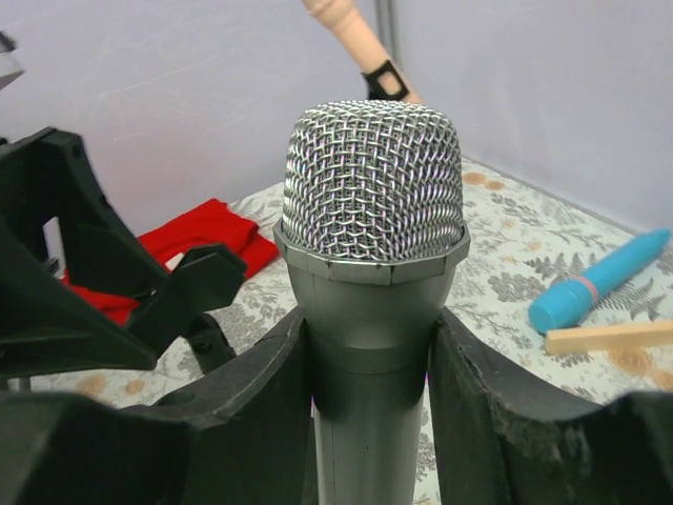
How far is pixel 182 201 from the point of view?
79.2cm

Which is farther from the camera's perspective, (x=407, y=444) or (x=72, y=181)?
(x=72, y=181)

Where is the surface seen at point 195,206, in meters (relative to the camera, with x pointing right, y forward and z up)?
(-0.242, 0.807, 0.079)

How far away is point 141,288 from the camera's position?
0.291 m

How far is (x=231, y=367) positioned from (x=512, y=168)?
2.389 ft

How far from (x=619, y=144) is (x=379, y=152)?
588 mm

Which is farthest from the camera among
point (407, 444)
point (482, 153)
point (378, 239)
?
point (482, 153)

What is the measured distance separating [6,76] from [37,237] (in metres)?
0.097

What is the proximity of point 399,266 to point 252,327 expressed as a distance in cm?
47.4

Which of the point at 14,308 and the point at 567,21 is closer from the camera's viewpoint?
the point at 14,308

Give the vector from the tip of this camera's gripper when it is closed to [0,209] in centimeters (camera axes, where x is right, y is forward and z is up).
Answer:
(-17.7, 8.8, 4.1)

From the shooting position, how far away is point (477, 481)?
6.7cm

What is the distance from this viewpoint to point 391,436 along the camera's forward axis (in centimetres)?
12.8

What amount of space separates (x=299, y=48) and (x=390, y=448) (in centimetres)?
76.2

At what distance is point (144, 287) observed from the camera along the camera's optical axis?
29.0 centimetres

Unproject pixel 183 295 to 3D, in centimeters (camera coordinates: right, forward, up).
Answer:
(-8.6, 26.4, -2.4)

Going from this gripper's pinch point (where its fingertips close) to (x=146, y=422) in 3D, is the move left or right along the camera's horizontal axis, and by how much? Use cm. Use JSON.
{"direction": "left", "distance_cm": 3.0}

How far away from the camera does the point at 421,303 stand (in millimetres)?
107

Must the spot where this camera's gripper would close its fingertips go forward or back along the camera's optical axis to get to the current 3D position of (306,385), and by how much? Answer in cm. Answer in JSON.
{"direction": "back", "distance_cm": 3.3}

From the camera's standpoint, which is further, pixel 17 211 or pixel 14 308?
pixel 17 211

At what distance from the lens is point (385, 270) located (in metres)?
0.097

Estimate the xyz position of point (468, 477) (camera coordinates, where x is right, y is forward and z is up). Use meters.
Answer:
(0.022, 0.074, -0.038)

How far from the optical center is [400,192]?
9.7 centimetres

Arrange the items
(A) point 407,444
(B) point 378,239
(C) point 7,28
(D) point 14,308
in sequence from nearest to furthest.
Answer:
(B) point 378,239 < (A) point 407,444 < (D) point 14,308 < (C) point 7,28

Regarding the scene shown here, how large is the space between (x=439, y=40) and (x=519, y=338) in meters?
0.525

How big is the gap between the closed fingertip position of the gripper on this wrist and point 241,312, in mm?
446

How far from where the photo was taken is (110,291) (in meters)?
0.297
